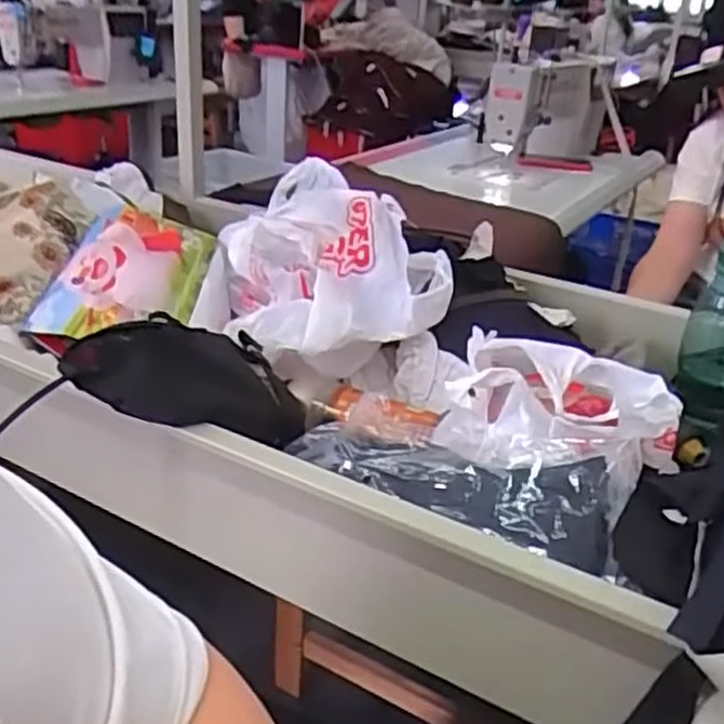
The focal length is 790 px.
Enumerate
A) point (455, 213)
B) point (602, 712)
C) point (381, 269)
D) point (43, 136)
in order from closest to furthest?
point (602, 712)
point (381, 269)
point (455, 213)
point (43, 136)

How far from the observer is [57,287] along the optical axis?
90.2 centimetres

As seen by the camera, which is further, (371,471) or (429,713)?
(429,713)

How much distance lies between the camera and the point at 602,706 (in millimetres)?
551

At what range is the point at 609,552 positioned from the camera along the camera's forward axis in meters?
0.587

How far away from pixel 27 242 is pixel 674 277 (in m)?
1.079

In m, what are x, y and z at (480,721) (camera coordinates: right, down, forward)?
(0.168, 0.510, 1.116)

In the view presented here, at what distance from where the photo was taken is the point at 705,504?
0.522m

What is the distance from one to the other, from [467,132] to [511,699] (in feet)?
5.444

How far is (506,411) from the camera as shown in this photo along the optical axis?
71.6 cm

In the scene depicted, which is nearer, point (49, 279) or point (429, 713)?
point (49, 279)

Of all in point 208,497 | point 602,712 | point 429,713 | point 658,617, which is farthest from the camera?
point 429,713

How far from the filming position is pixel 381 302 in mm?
863

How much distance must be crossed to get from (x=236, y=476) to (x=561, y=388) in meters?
0.340

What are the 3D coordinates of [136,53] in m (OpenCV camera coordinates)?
(-0.650, -0.890, 2.265)

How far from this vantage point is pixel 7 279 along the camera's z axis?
0.892 m

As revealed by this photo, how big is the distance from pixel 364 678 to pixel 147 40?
6.023ft

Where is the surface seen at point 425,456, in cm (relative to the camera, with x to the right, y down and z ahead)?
(5.5, 8.2, 68.4)

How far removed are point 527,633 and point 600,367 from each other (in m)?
0.312

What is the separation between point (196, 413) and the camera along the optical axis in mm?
664

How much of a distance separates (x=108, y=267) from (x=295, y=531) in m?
0.413

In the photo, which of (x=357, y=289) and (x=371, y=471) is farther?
(x=357, y=289)

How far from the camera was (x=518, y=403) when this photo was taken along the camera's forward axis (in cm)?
70.6
